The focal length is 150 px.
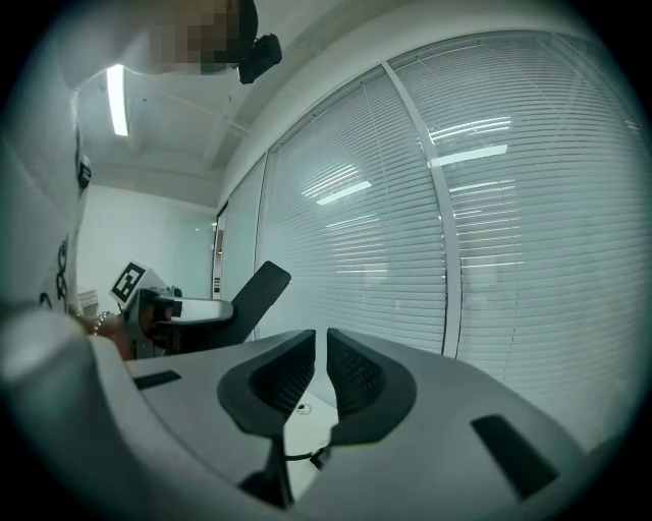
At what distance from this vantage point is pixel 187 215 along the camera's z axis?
2043mm

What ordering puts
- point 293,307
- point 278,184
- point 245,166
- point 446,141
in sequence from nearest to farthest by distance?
1. point 446,141
2. point 293,307
3. point 278,184
4. point 245,166

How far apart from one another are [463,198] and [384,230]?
0.25 meters

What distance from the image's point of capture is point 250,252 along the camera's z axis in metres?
1.07

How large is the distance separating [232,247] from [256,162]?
0.86 meters

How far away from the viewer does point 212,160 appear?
2151mm

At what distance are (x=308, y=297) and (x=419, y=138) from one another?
2.477 ft

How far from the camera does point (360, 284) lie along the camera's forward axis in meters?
0.52

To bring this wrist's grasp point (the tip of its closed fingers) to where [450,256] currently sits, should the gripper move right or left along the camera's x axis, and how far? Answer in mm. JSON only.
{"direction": "right", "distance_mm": 308}

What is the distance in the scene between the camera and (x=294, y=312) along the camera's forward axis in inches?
28.26

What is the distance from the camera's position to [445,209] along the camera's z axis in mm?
327

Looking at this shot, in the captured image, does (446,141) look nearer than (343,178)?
Yes

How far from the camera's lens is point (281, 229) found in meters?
0.85

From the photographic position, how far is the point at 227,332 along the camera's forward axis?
152 millimetres

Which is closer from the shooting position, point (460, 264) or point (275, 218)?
point (460, 264)

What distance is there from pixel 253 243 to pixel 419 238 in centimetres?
102.5

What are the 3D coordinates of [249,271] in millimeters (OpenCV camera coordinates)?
(-567, 96, 1056)

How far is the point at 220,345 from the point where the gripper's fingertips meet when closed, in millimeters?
128

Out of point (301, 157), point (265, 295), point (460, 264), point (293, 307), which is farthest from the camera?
point (301, 157)

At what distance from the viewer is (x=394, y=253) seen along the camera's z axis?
450 mm

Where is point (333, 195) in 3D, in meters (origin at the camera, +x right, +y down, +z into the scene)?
(0.030, -0.266, 0.628)

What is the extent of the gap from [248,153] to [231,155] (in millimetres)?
1299

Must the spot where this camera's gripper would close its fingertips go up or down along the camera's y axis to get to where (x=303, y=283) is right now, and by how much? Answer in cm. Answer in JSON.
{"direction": "down", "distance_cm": 6.4}

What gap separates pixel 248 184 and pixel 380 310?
1.56m

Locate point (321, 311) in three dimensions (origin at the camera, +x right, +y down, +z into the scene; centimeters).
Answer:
(-2.1, 22.3, 61.7)

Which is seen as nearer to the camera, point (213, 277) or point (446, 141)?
point (446, 141)

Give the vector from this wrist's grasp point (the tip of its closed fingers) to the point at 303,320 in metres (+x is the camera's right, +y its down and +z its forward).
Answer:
(-0.102, 0.234, 0.572)
